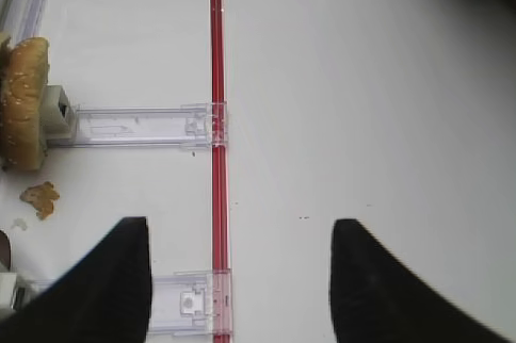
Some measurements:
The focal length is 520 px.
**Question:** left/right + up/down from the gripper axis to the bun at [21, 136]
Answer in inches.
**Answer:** left: 5.3 inches, down: 2.3 inches

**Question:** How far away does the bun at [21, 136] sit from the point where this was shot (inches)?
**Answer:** 12.9 inches

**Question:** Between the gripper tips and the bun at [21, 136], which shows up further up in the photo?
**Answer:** the bun at [21, 136]

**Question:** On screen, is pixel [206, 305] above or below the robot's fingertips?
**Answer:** below

